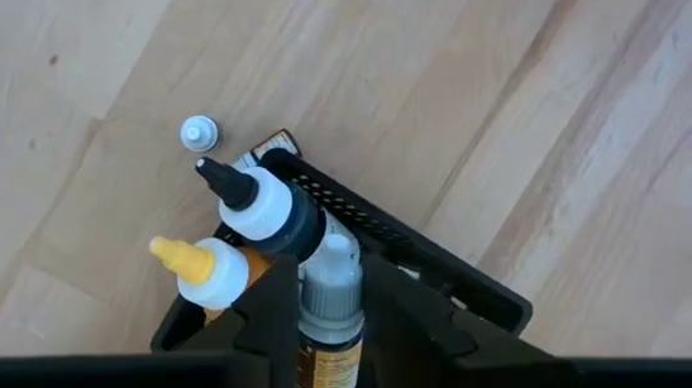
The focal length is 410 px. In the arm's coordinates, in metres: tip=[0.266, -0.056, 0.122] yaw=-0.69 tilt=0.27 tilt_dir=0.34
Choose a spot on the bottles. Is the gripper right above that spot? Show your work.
Bottles: pixel (243, 219)
Where the gripper would land: (328, 269)
Gap right in the picture ~ -0.021 m
Gap up in the picture ~ 0.007 m
Picture right, in the arm's axes = (cos(yaw), sin(yaw)) = (cos(-0.69), sin(-0.69)) = (0.771, -0.637)
Picture up, in the arm's axes = (-sin(yaw), cos(yaw)) = (0.637, 0.771)
Move = gap right * picture right + gap up * picture up = -0.021 * (0.771, -0.637) + 0.007 * (0.637, 0.771) = (-0.012, 0.019) m
Target = tip + move = (0.266, -0.056) + (-0.012, 0.019) = (0.254, -0.037) m
Length of the move = sqrt((-0.012)**2 + 0.019**2) = 0.022 m
Lined up (within 0.02 m)? 0.022 >= 0.02, so no
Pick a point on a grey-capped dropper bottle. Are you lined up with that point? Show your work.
Grey-capped dropper bottle: pixel (328, 314)
Where the gripper would land: (328, 269)
Gap right in the picture ~ -0.005 m
Gap up in the picture ~ -0.005 m
Picture right, in the arm's axes = (cos(yaw), sin(yaw)) = (cos(-0.69), sin(-0.69)) = (0.771, -0.637)
Picture up, in the arm's axes = (-sin(yaw), cos(yaw)) = (0.637, 0.771)
Move = gap right * picture right + gap up * picture up = -0.005 * (0.771, -0.637) + (-0.005) * (0.637, 0.771) = (-0.007, -0.001) m
Target = tip + move = (0.266, -0.056) + (-0.007, -0.001) = (0.259, -0.057) m
Length of the move = sqrt((-0.007)**2 + (-0.001)**2) = 0.007 m
Lined up (within 0.02 m)? 0.007 < 0.02, so yes
